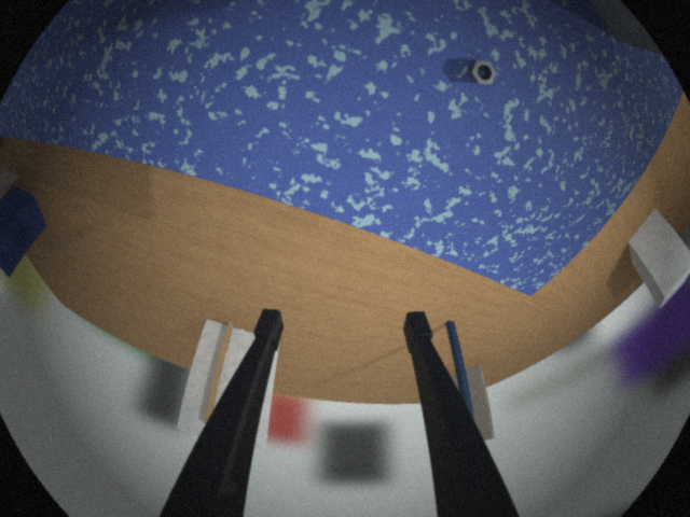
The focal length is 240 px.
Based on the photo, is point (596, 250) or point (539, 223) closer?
point (539, 223)

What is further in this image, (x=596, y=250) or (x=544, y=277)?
(x=596, y=250)

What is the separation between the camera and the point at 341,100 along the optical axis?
75 millimetres

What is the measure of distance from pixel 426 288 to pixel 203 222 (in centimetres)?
117.9

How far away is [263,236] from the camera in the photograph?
38.78 inches

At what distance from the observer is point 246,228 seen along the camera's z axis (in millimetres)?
954

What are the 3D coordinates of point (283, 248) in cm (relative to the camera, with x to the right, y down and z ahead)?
(-28.0, -4.6, 103.5)

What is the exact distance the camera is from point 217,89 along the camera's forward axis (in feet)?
0.223

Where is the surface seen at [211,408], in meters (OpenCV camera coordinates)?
(-0.847, 0.957, 1.113)

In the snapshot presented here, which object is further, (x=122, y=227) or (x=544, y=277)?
(x=122, y=227)

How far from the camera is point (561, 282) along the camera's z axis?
1.232 meters

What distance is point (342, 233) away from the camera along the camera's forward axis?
97.0cm

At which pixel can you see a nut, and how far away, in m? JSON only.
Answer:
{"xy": [487, 71], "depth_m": 0.058}

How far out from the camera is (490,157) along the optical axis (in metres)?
0.088

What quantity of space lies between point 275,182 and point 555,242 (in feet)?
0.617

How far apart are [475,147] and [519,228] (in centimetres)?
6.6

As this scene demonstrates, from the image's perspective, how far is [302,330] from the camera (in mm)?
1607

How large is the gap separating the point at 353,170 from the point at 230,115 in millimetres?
59
